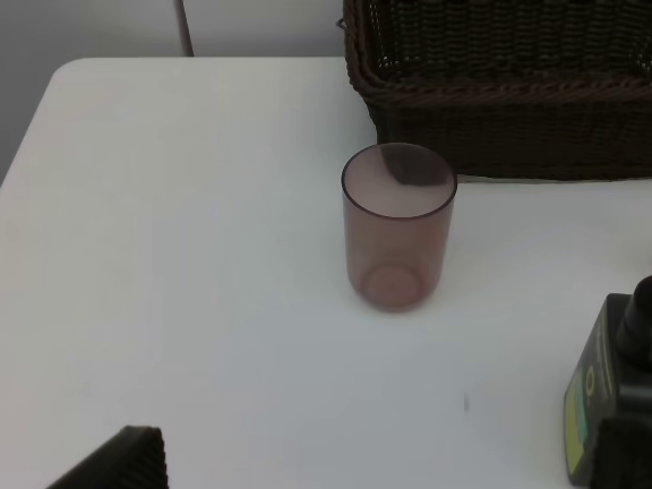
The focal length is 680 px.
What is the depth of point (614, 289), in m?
0.479
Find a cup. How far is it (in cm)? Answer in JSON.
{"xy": [396, 225], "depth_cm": 39.5}
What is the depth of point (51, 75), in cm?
69.0
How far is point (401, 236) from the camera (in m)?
0.401
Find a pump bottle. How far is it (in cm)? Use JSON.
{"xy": [637, 379], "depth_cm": 31.0}
